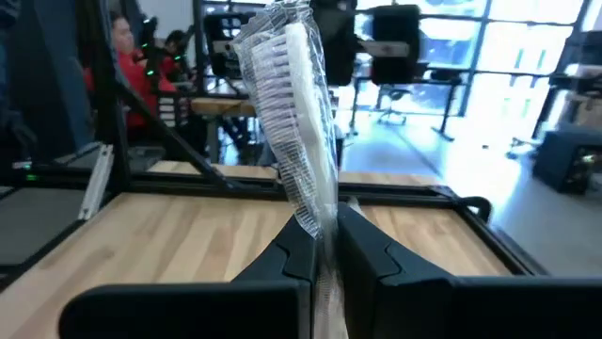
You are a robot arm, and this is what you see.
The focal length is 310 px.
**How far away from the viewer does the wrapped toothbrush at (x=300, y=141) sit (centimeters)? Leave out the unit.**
8

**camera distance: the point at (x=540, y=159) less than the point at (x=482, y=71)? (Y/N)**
Y.

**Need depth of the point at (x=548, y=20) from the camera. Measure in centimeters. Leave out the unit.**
402

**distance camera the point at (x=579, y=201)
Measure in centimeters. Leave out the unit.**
250

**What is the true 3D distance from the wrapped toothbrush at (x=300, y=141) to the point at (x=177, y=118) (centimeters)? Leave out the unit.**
182

